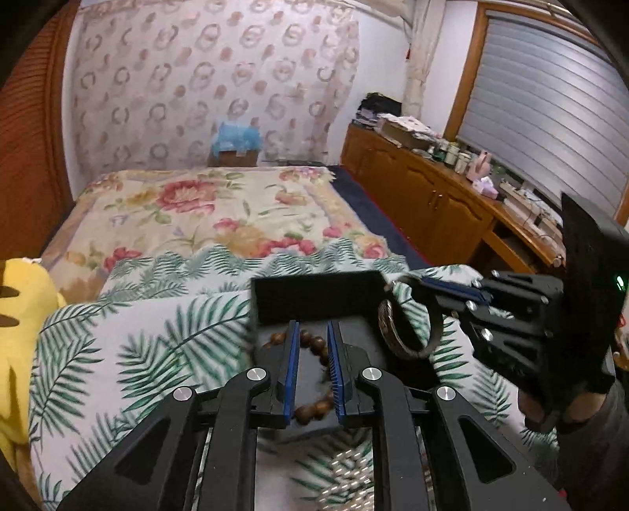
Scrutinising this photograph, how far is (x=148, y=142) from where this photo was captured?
1.334 m

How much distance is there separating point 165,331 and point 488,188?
153.6 centimetres

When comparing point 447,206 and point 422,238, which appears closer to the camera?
point 447,206

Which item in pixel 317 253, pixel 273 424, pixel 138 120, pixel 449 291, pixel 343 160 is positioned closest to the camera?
pixel 273 424

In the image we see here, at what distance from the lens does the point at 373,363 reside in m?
0.216

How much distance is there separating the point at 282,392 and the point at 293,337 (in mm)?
34

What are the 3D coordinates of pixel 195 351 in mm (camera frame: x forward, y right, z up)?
(190, -107, -75)

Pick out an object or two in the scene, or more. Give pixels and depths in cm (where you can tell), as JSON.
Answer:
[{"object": "wooden cabinet", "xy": [432, 196], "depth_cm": 133.2}, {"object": "bead bracelet", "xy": [314, 346]}, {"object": "bangle", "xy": [409, 326]}]

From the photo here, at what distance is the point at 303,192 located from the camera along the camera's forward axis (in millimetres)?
1108

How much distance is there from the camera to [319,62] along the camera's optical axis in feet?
4.612

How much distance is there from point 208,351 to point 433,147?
73.85 inches

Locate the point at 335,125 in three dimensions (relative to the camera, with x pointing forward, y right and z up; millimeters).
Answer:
(1904, 192, 1277)

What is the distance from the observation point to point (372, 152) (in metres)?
1.743

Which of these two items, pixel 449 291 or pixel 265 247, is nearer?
pixel 449 291

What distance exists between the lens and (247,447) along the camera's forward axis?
4.9 cm

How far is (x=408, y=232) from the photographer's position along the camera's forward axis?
155.5cm

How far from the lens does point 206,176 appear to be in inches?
40.75

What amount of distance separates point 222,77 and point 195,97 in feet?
0.794
